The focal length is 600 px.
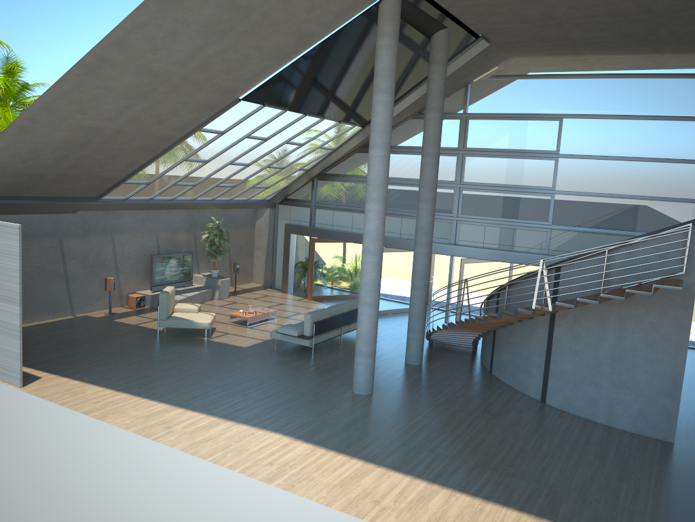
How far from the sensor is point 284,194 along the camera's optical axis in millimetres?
19293

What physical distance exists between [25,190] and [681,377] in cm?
1251

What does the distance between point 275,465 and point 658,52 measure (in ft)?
40.2

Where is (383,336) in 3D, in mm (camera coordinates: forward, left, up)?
(15145, -914, -1887)

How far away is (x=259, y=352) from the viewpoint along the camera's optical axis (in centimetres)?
1307

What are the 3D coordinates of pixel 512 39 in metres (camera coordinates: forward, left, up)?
(13.31, -3.65, 4.89)

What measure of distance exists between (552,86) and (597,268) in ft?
21.5

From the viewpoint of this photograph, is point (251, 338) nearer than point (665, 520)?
No

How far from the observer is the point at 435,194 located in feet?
41.0

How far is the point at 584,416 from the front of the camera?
10432 millimetres

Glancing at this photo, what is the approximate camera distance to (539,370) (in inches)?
439

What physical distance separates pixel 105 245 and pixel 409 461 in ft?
35.3

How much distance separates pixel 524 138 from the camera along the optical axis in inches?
602

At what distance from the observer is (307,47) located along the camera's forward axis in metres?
10.8

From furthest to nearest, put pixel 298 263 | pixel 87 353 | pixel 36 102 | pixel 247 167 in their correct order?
pixel 298 263 > pixel 247 167 > pixel 87 353 > pixel 36 102

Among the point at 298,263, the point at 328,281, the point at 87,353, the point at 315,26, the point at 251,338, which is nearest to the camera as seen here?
the point at 315,26

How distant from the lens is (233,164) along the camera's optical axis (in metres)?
15.0

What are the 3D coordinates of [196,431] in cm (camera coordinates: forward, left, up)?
(892, 224, -252)

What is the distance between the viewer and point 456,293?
21647mm

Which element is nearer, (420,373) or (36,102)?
(36,102)

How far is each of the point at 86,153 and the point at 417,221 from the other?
6686 millimetres

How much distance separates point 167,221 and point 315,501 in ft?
39.6

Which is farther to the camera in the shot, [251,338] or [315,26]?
[251,338]
